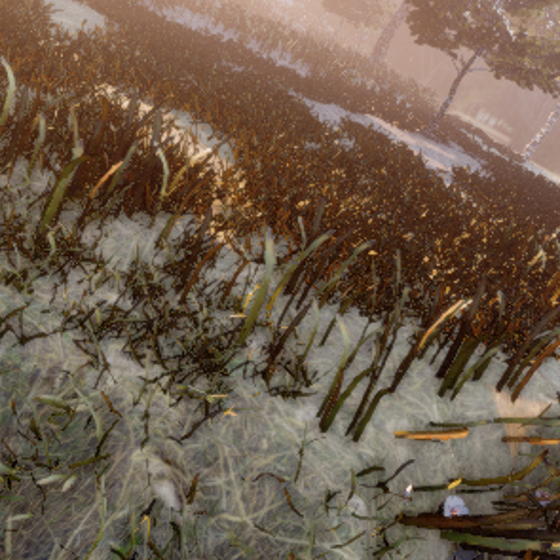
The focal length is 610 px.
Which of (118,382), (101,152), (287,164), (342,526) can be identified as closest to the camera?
(342,526)

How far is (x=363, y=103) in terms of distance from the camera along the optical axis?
73.6 feet

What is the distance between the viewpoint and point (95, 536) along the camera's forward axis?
3989 mm

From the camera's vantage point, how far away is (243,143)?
10440 millimetres

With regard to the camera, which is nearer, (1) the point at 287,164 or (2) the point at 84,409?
(2) the point at 84,409

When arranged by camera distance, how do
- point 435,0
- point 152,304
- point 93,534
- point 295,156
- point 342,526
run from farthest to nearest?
1. point 435,0
2. point 295,156
3. point 152,304
4. point 342,526
5. point 93,534

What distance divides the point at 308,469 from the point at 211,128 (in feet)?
25.4

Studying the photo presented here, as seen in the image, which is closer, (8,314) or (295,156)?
(8,314)

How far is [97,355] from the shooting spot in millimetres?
4636

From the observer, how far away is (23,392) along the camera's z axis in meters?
4.49

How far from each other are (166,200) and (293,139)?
555cm

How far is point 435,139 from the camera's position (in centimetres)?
2348

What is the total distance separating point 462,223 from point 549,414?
17.4 feet

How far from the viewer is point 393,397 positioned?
19.5ft

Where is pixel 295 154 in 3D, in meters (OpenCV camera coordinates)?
(0.31, -2.40, 11.22)

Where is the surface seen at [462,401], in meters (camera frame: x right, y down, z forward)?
(1.88, 1.17, 6.37)

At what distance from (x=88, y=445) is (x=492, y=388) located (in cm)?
431

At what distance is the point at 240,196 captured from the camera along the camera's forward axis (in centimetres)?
804

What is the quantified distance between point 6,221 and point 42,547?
271cm

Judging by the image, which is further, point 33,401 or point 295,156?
point 295,156

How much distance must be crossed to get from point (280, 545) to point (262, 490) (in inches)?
14.4

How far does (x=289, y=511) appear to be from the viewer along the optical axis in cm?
446

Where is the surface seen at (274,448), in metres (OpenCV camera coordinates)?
(0.00, 1.15, 4.78)
